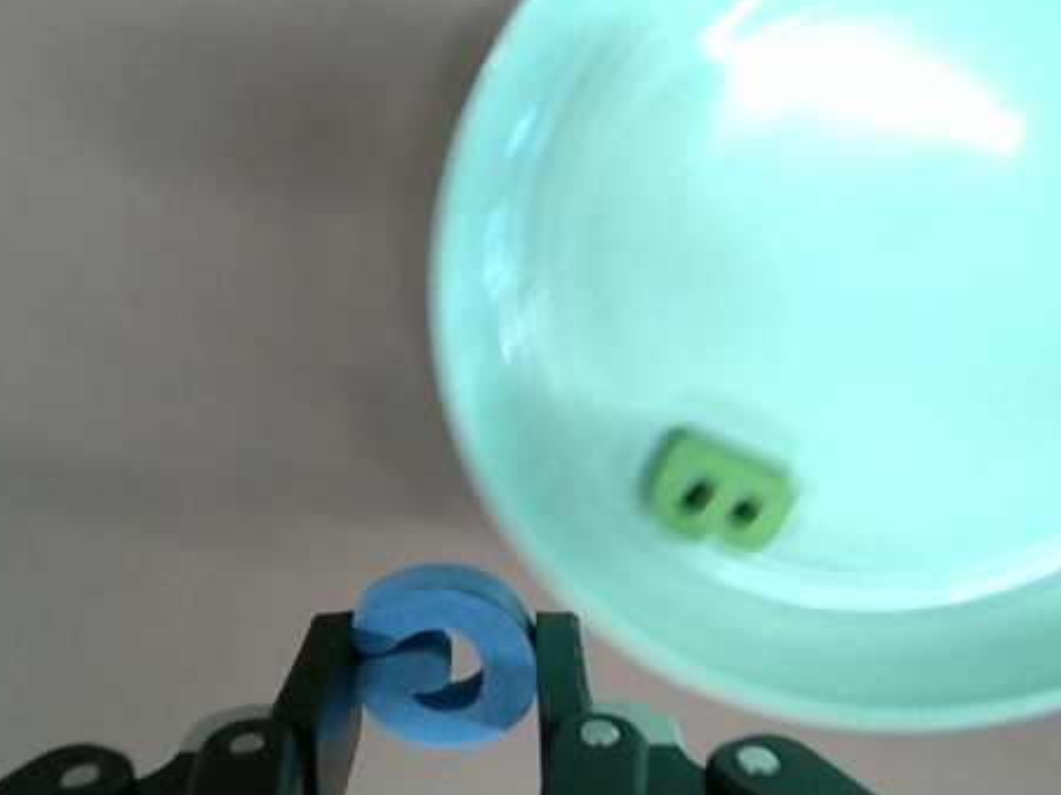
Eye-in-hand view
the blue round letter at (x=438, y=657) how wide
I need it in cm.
2.8
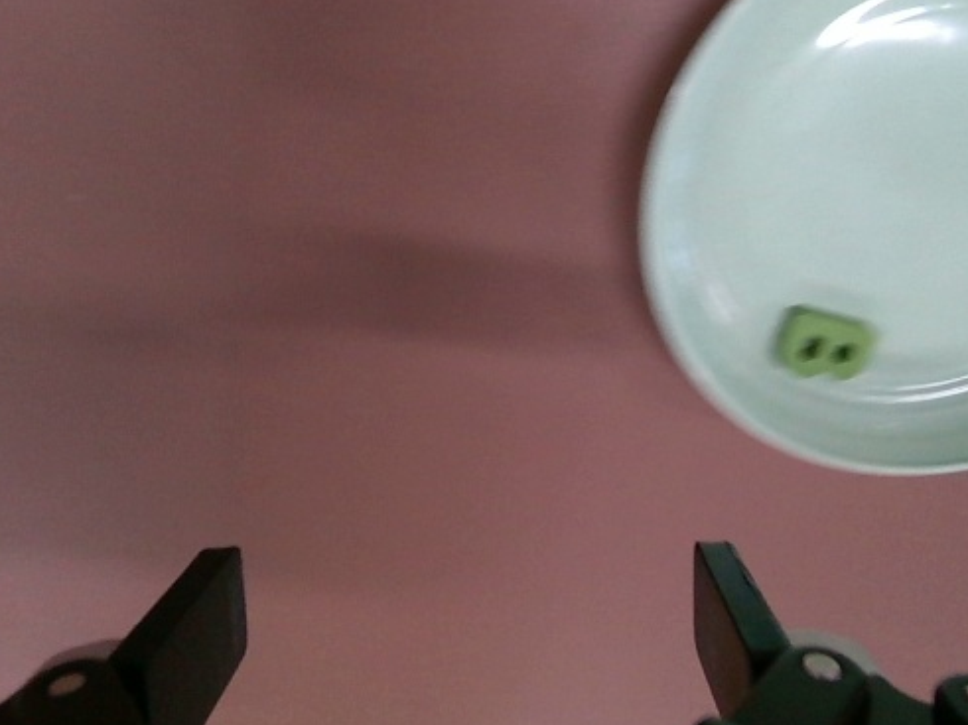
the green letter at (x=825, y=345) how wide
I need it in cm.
2.3
